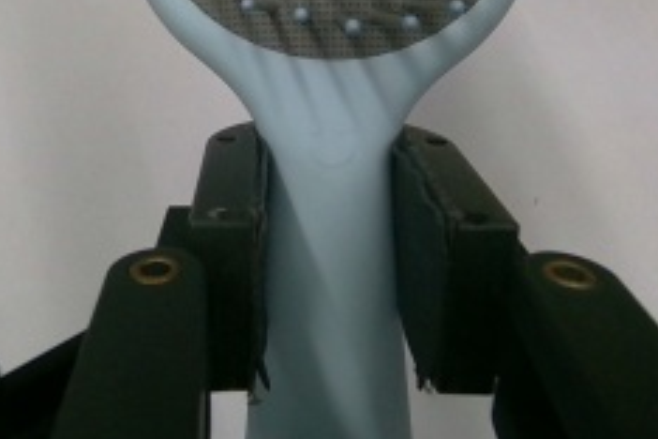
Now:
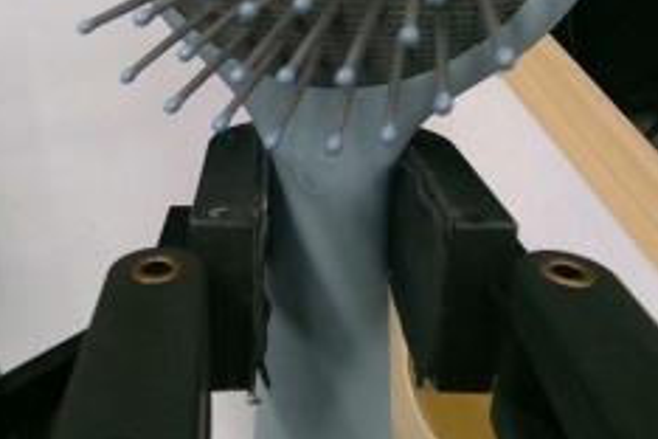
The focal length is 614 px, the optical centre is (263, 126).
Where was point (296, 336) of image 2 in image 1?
moved
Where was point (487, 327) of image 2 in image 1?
on the gripper
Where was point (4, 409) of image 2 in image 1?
on the gripper
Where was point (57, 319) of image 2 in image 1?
out of view
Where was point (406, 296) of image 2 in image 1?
on the gripper
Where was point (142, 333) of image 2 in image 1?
on the gripper
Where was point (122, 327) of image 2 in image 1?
on the gripper
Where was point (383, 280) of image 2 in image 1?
on the gripper
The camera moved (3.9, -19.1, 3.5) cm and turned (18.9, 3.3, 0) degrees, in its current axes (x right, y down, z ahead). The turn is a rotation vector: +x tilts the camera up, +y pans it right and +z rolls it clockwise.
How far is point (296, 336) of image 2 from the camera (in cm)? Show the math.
Match in image 1: it moved, so can't triangulate
Depth ≈ 9.5 cm
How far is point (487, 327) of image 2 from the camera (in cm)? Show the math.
Match in image 1: it moves with the camera, so can't triangulate
Depth ≈ 7.5 cm
